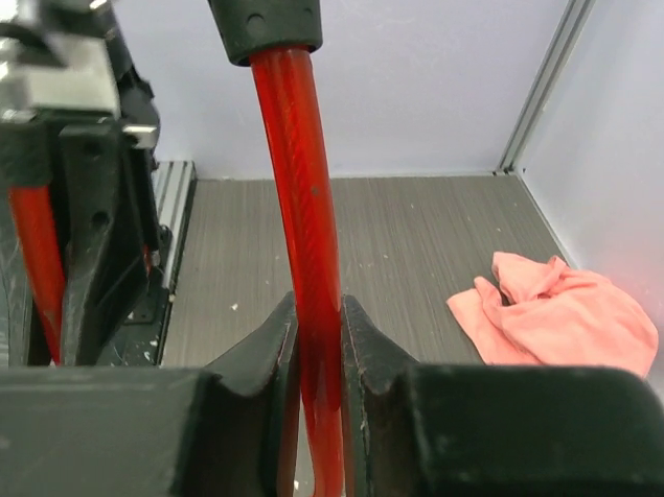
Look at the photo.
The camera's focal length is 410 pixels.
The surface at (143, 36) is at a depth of 70.3 cm.
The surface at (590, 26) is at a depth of 71.6 cm.
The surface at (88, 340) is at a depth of 18.5 cm.
